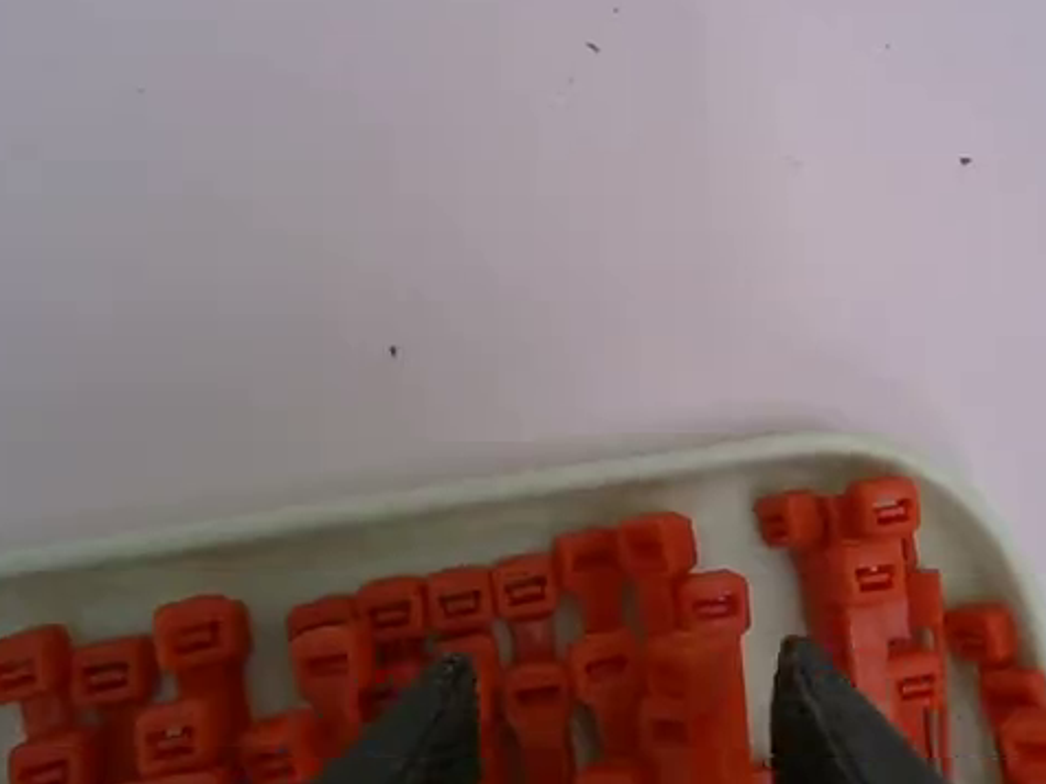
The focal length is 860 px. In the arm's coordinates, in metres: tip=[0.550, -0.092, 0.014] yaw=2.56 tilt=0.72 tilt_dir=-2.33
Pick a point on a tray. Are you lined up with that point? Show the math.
Tray: at (451, 499)
Going straight down, the gripper lands at: (600, 672)
Gap right in the picture ≈ -0.021 m
Gap up in the picture ≈ 0.023 m
Picture right, in the arm's axes = (cos(yaw), sin(yaw)) = (cos(2.56), sin(2.56)) = (-0.836, 0.549)
Picture up, in the arm's axes = (-sin(yaw), cos(yaw)) = (-0.549, -0.836)
Move = gap right · picture right + gap up · picture up = -0.021 · (-0.836, 0.549) + 0.023 · (-0.549, -0.836) = (0.005, -0.031) m
New position = tip + move = (0.550, -0.092) + (0.005, -0.031) = (0.555, -0.123) m
Distance to move = √(0.005² + (-0.031)²) = 0.031 m
Lined up (within 0.02 m)? 0.031 ≥ 0.02, so no
